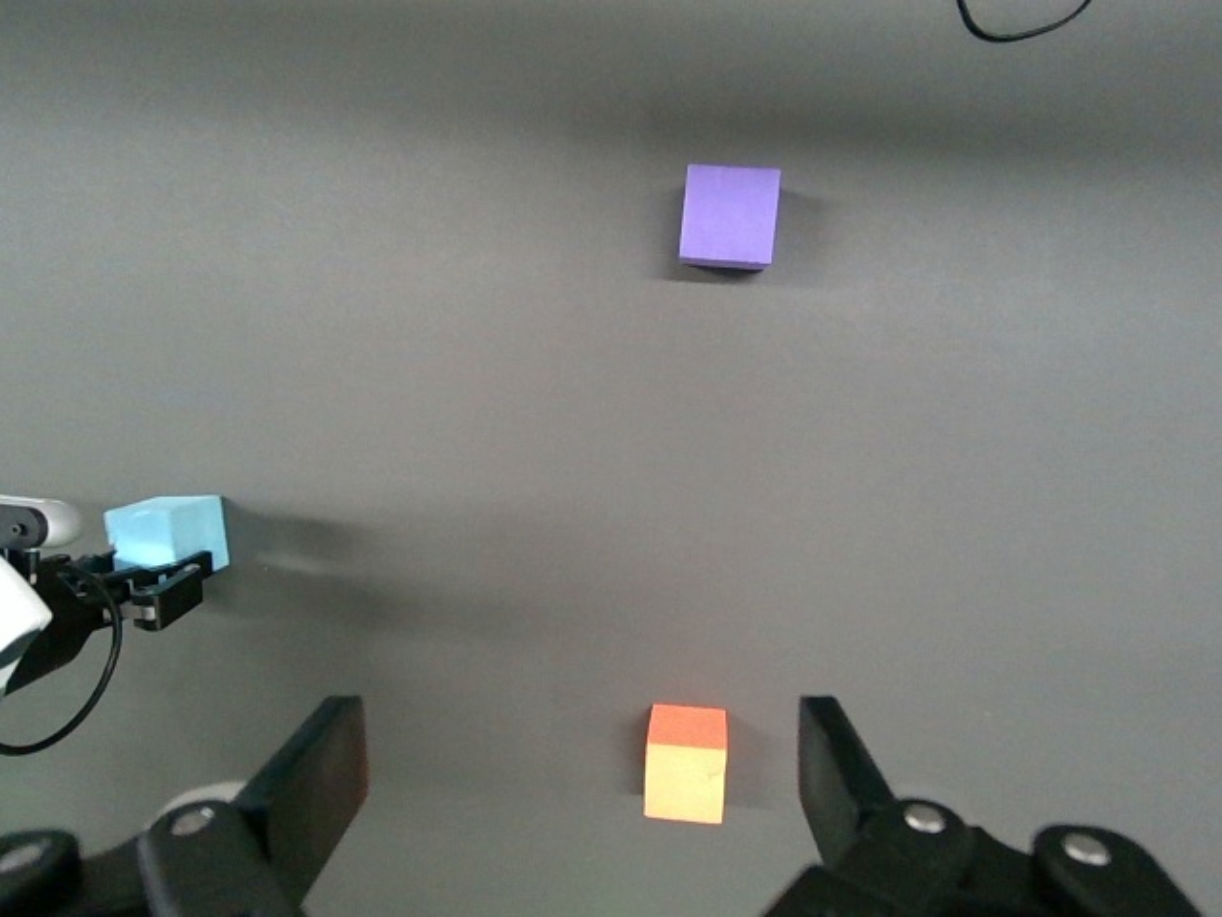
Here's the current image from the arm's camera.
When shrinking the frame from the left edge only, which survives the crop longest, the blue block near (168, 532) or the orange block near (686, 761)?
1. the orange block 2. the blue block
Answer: 1. the orange block
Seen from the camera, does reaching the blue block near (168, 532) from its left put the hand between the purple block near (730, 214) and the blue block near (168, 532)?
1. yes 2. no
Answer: 2. no
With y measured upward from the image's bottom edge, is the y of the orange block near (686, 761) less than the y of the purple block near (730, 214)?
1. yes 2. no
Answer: 1. yes
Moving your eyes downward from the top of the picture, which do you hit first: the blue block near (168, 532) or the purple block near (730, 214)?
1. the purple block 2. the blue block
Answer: 1. the purple block
